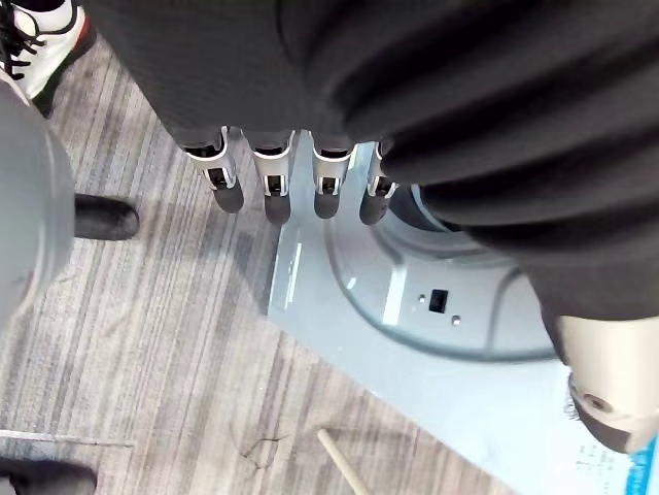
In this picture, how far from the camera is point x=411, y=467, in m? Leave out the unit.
0.812
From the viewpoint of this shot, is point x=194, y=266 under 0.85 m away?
yes
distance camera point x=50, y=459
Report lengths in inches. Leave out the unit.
19.9
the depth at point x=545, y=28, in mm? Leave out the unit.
43
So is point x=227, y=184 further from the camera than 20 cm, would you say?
no
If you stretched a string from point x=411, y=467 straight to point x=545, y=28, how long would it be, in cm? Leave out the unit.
97.5
